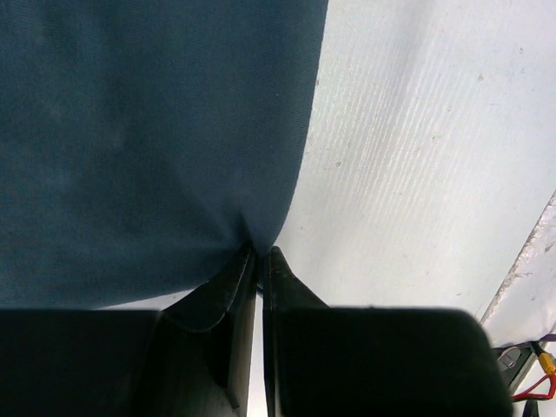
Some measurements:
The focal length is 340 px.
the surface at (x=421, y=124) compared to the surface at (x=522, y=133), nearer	surface at (x=421, y=124)
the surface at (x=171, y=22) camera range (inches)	4.5
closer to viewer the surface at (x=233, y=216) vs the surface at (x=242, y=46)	surface at (x=242, y=46)
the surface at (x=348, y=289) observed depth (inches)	8.0
